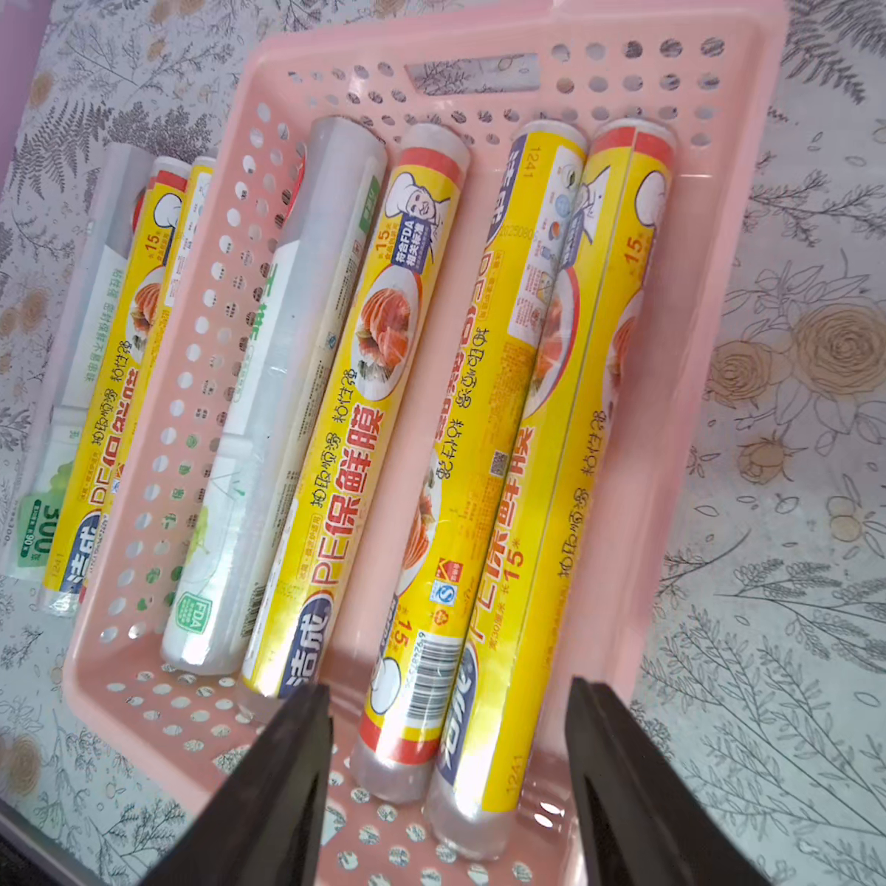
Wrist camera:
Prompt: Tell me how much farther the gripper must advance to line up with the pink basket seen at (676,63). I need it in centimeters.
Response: 18.0 centimeters

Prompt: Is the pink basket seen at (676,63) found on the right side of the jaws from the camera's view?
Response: Yes

